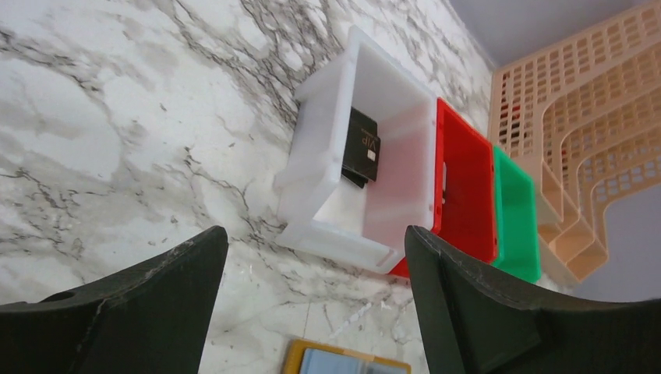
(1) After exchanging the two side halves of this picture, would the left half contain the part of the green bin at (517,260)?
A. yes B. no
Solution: A.
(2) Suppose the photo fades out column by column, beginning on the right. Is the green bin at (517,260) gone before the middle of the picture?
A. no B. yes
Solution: B.
